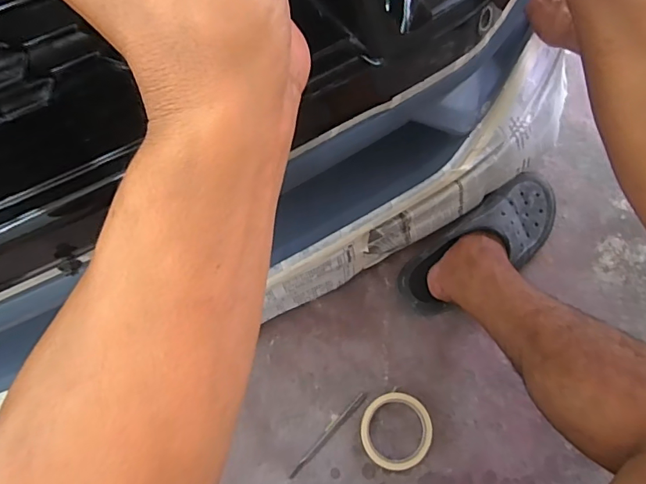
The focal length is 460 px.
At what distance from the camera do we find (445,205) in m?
0.64

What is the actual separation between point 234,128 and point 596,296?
2.398ft

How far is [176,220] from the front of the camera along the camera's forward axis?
0.501 feet

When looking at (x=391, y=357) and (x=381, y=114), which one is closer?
(x=381, y=114)

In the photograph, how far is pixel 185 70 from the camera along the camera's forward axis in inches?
5.36

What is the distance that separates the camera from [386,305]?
0.72 metres

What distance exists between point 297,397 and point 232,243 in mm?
561

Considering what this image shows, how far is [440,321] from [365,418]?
0.18 meters

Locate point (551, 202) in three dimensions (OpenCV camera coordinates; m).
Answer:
(0.348, -0.060, 0.674)

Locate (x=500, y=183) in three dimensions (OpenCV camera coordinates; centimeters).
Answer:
(26.8, -8.8, 67.3)

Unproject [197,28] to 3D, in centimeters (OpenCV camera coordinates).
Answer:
(-3.4, -5.8, 12.8)

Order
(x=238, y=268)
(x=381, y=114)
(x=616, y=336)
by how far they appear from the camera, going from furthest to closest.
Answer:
(x=616, y=336)
(x=381, y=114)
(x=238, y=268)

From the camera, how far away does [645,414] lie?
400mm

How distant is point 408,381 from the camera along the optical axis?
669 mm

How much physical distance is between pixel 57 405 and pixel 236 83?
5.04 inches

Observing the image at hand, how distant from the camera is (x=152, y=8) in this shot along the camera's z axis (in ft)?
0.42

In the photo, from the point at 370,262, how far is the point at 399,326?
11.5cm

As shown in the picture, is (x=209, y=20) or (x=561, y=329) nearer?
(x=209, y=20)

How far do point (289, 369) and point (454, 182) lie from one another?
361 mm

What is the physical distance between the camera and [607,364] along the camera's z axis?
0.44m

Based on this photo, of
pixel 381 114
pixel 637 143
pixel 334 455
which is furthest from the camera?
pixel 334 455

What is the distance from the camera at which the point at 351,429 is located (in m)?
0.65
